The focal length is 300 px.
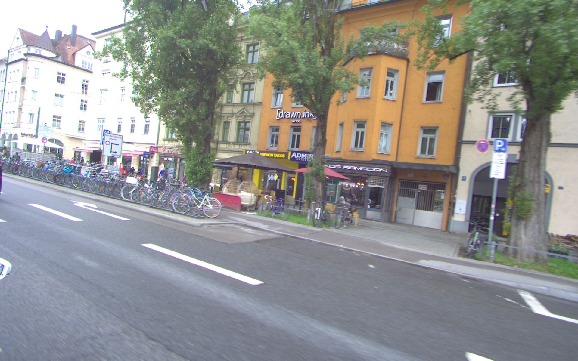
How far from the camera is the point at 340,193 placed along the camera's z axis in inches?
850

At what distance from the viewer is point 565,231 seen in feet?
48.7

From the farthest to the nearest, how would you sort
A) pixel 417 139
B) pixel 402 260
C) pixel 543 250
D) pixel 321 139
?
1. pixel 417 139
2. pixel 321 139
3. pixel 543 250
4. pixel 402 260

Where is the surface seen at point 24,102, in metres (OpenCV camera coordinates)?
(-46.01, -14.38, 51.35)

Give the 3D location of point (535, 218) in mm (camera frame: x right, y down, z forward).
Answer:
(8073, 962, 9797)

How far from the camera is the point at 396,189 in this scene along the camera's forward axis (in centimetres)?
1909

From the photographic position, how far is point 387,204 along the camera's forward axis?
1916cm

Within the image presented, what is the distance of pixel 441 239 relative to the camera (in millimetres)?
13889

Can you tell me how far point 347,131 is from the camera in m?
19.4

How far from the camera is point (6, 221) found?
6.60 meters

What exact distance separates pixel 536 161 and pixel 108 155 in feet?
78.1

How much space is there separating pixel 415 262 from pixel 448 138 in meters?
12.4

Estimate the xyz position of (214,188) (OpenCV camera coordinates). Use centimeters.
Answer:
(-626, 1, 2442)

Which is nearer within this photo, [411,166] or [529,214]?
[529,214]

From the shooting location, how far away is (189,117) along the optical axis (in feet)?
52.4

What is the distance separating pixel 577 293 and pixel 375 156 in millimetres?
12990

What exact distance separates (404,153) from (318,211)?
955 cm

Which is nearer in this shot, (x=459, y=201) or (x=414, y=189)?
(x=459, y=201)

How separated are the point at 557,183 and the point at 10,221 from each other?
2156 centimetres

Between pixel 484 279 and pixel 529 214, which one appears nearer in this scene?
pixel 484 279

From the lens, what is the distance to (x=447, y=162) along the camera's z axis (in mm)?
17690

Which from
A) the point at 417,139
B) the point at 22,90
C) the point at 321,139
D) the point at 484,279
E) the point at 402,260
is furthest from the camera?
the point at 22,90

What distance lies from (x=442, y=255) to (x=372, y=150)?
10.2m
